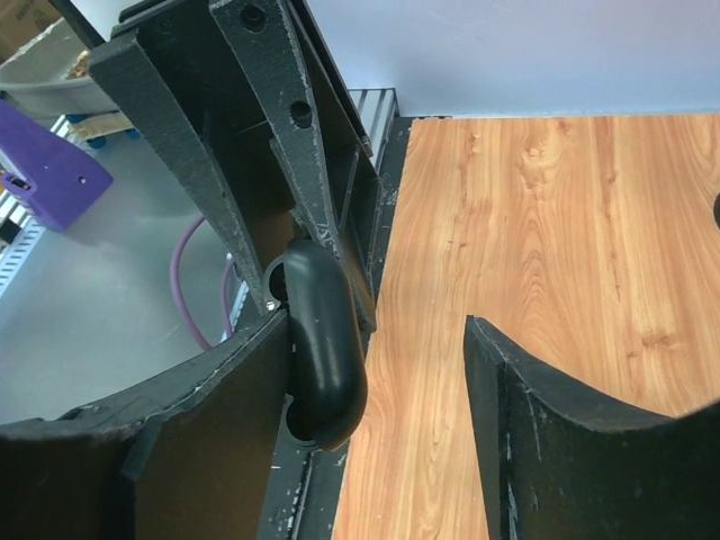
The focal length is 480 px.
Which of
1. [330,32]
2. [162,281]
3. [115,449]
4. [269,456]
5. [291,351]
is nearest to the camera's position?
[115,449]

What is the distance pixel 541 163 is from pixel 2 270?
733 mm

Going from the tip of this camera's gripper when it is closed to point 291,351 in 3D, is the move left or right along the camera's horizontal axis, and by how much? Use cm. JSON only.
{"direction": "left", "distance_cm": 2.5}

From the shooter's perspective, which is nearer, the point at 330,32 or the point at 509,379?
the point at 509,379

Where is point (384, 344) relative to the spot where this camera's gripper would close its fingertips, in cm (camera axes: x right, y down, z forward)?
(2.1, 6.1, 35.4)

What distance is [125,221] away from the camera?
0.692 metres

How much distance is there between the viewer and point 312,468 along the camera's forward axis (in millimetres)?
454

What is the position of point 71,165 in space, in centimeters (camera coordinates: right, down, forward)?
(-39.4, -14.3, 68.8)

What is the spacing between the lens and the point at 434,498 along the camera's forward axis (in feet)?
1.354

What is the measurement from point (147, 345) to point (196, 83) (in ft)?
1.495

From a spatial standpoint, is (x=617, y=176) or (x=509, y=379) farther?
(x=617, y=176)

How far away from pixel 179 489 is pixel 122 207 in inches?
28.23

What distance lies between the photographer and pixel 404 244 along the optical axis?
0.566 metres

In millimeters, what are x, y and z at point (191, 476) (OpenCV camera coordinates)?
(-26, 33, 78)

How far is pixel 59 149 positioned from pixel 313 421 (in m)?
0.689

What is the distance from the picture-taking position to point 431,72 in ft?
2.250

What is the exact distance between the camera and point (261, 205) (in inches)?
7.86

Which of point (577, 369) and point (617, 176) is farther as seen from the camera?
point (617, 176)

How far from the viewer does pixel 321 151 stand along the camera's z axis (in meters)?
0.172

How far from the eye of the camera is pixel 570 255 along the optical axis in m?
0.510

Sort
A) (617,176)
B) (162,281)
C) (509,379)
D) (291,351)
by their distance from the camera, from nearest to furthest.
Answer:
1. (509,379)
2. (291,351)
3. (617,176)
4. (162,281)

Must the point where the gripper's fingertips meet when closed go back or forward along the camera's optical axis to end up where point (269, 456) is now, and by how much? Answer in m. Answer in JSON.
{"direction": "back", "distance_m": 0.024}

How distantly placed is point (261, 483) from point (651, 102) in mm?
740

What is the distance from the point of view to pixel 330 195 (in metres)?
0.175

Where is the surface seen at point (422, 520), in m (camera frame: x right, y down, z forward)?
(0.054, 0.213, 0.406)

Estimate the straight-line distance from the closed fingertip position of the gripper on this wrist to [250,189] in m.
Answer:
0.083

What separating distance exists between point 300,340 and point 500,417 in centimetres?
6.4
